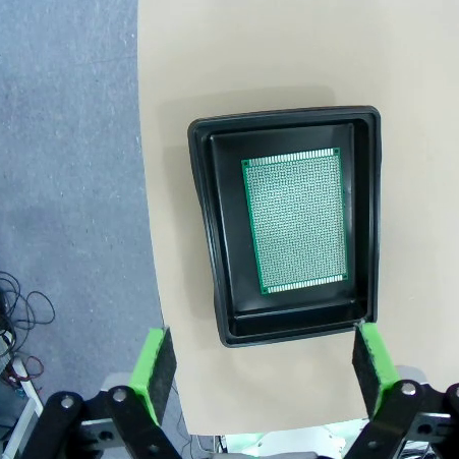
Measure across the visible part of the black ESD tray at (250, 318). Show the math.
Real size ≈ 13.0 cm
Edges: (207, 233), (378, 215)
Size in the image = √((378 - 207)² + (233 - 215)²) = 172 px
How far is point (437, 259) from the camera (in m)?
0.332
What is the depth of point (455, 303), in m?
0.353
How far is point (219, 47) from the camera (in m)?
0.254
